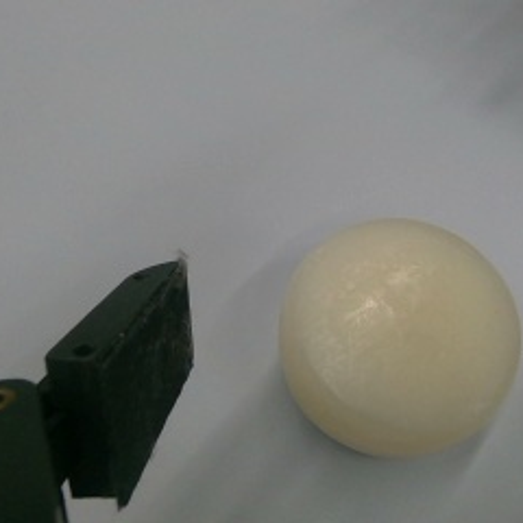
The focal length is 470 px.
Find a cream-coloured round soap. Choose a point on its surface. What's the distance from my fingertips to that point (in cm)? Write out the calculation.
Where the fingertips would meet: pixel (352, 293), depth ≈ 11.4 cm
Cream-coloured round soap: pixel (402, 332), depth ≈ 12.2 cm
Forward = object depth - fingertip depth = 12.2 - 11.4 = 0.8 cm
Right of the fingertips ≈ 1.4 cm
Down from the fingertips ≈ 1.1 cm
Total distance = √(forward² + right² + down²) = √(0.8² + 1.4² + 1.1²) = 2.0 cm
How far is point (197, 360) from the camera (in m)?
0.152
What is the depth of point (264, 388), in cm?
14.8
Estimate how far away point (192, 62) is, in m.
0.226
